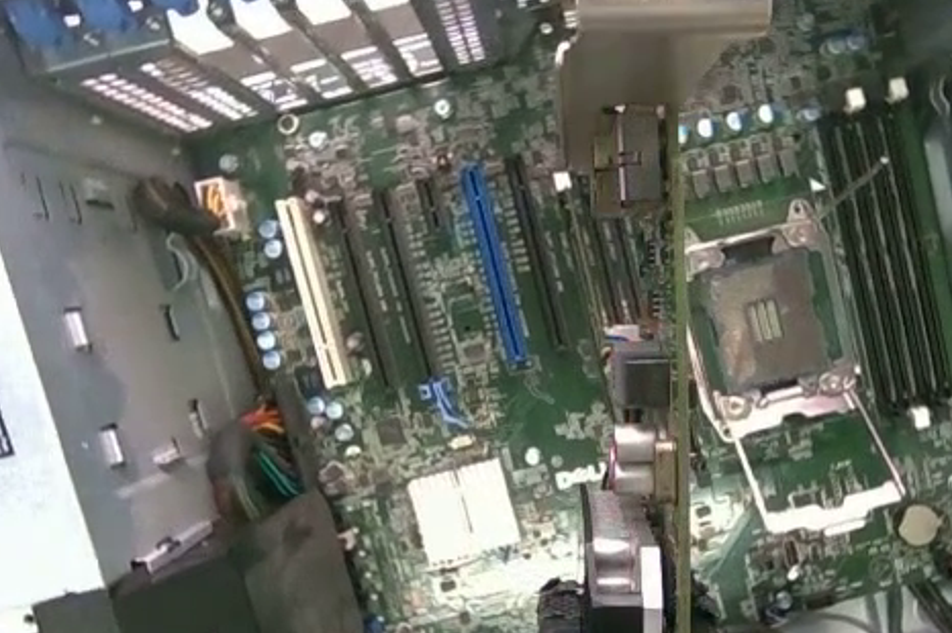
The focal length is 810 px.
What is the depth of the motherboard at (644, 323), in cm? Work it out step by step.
Actual span ≈ 31.2 cm
Opposite edges: (296, 438), (936, 227)
Span in the image = √((936 - 296)² + (438 - 227)²) = 674 px
Distance from the camera = focal length · actual span / span in the image = 810 · 31.2 / 674 = 37.5 cm
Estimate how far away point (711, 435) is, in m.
0.380
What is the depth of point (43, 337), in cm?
23.3
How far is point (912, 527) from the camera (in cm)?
38.4
